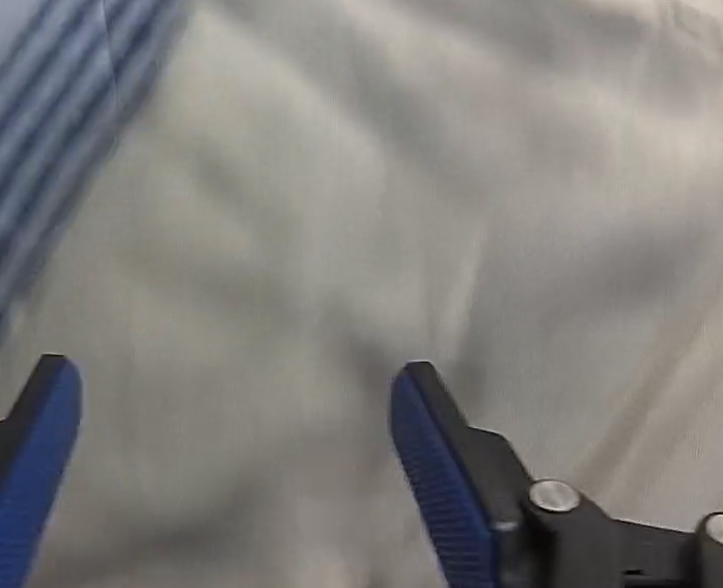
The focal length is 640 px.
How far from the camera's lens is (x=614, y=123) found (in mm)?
158

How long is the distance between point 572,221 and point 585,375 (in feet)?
0.125

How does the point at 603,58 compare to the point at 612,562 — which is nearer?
the point at 612,562

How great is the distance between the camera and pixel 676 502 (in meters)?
0.123

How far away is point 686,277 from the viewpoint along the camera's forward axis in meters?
0.139

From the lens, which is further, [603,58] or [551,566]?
[603,58]

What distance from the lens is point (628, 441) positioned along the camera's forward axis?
5.17 inches

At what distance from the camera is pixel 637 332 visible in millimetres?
139

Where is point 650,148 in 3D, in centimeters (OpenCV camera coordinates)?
(7.7, -3.4, 15.3)

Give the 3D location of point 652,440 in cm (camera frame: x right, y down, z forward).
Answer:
(6.5, 3.3, 12.9)

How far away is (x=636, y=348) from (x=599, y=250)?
0.026 metres

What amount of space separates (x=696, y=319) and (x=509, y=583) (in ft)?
0.292

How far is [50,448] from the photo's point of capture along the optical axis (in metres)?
0.097

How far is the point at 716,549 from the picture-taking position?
76 millimetres

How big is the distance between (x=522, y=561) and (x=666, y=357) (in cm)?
7.8

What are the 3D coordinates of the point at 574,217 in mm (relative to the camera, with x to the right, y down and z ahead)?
(53, -17, 153)

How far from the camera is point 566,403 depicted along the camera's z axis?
13.9cm

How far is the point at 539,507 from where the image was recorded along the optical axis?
0.264ft

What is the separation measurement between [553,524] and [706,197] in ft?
0.338
